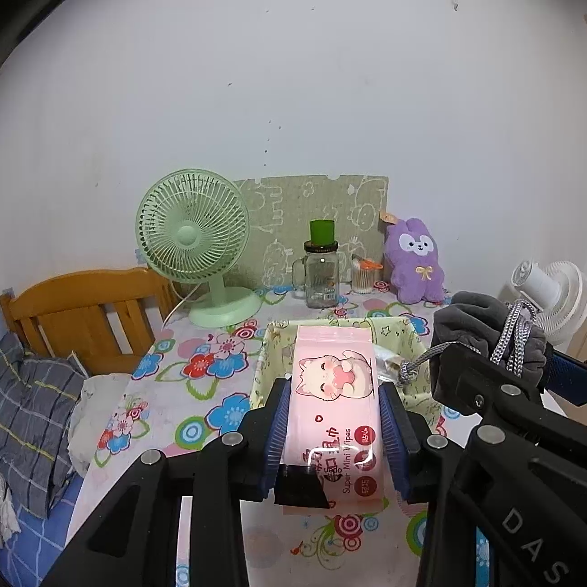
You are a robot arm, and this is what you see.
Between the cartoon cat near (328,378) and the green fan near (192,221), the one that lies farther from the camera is the green fan.
